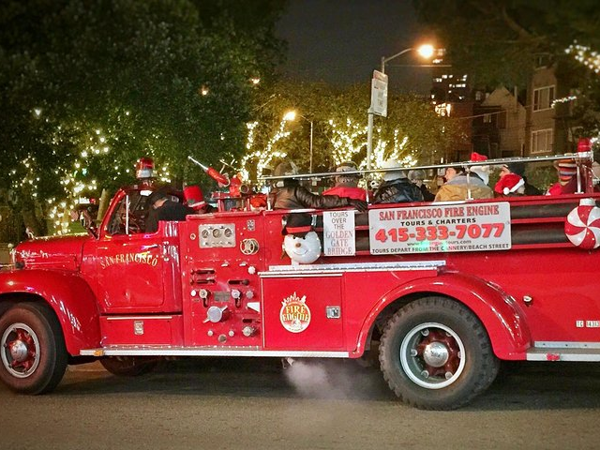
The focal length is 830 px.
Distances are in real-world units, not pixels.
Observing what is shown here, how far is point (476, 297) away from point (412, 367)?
907mm

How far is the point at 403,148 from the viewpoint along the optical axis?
122 ft

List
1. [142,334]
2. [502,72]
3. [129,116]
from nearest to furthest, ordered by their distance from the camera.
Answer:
[502,72] < [142,334] < [129,116]

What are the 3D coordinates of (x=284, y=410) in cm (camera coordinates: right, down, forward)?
(-14, 173, 779)

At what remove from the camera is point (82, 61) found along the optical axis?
7282 millimetres

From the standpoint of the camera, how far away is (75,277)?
896cm

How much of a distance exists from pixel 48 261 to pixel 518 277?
5.14 metres

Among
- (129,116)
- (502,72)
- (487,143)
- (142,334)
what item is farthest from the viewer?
(487,143)

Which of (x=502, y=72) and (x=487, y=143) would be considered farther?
(x=487, y=143)

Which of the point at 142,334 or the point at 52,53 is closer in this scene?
the point at 52,53

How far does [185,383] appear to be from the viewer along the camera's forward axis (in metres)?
9.52

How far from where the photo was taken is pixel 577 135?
930cm

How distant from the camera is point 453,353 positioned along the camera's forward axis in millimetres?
7368

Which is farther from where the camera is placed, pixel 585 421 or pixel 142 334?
pixel 142 334

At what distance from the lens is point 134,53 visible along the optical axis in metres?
7.55

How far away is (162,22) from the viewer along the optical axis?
284 inches

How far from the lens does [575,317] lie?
7.06m

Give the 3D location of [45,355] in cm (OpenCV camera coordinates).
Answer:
(-268, 138, 875)

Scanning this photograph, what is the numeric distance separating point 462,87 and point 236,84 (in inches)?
139

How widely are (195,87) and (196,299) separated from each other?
274 cm

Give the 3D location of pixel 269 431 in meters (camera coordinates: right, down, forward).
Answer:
(-0.25, 1.73, 6.94)

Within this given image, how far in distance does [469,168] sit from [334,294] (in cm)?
171

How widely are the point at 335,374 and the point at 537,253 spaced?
3.16 m
